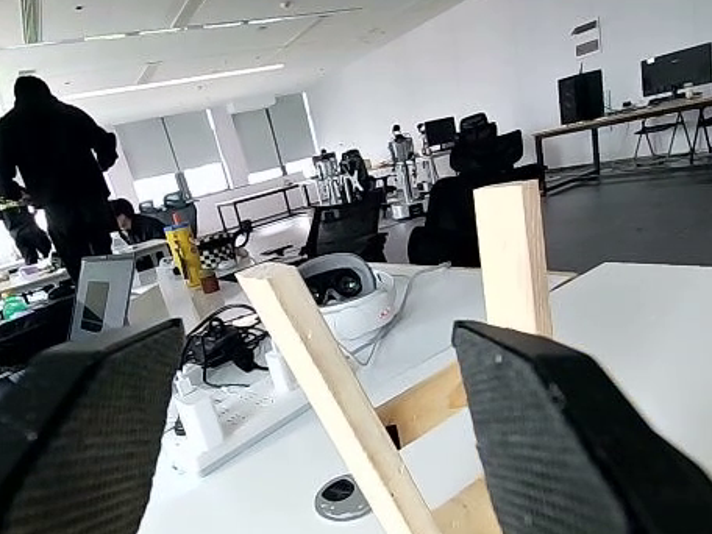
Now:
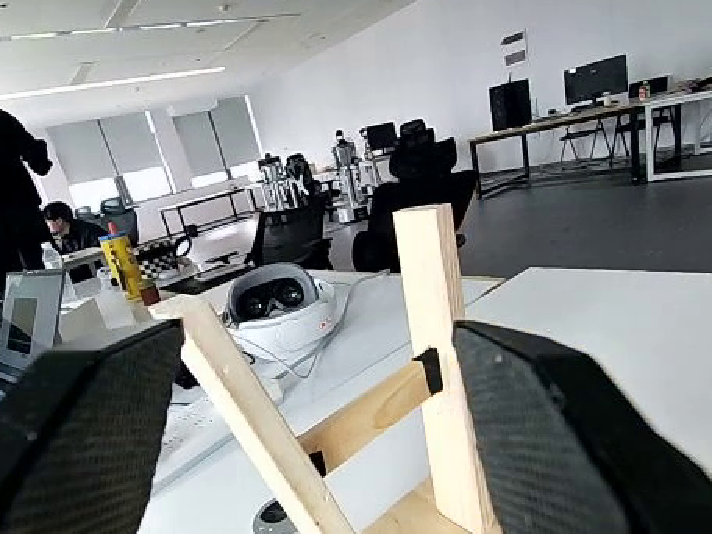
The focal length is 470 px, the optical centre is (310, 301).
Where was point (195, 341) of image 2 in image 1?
[282, 303]
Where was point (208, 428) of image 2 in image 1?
[269, 408]
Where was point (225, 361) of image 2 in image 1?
[309, 325]
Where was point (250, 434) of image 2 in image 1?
[329, 400]
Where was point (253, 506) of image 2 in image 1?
[315, 484]
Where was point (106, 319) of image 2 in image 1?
[169, 305]
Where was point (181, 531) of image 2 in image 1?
[245, 504]
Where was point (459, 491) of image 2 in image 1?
hidden
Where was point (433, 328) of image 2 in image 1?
[512, 310]
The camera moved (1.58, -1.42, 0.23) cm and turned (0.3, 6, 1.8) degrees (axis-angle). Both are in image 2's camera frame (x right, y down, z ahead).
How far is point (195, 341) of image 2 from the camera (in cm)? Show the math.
Same point in image 1: (282, 303)
Lens distortion: small
With the camera's turn undone = (282, 303) rotated by (-0.3, -6, -1.8) degrees = (232, 307)
Disparity in x = 232 - 195 = 37 px
Pixels from centre = 232 - 310 = -78 px
Depth = (focal length · move right - pixels from centre · move ahead) / disparity = (470 · 1.58 - (-78) · 0.23) / 37 = (742.6 - (-17.94)) / 37 = 760.54 / 37 = 20.6 cm
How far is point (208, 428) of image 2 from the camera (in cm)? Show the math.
Same point in image 1: (269, 408)
Lens distortion: small
With the camera's turn undone = (269, 408) rotated by (-0.3, -6, -1.8) degrees = (222, 414)
Disparity in x = 222 - 208 = 14 px
Pixels from centre = 222 - 310 = -88 px
Depth = (focal length · move right - pixels from centre · move ahead) / disparity = (470 · 1.58 - (-88) · 0.23) / 14 = (742.6 - (-20.24)) / 14 = 762.84 / 14 = 54.5 cm
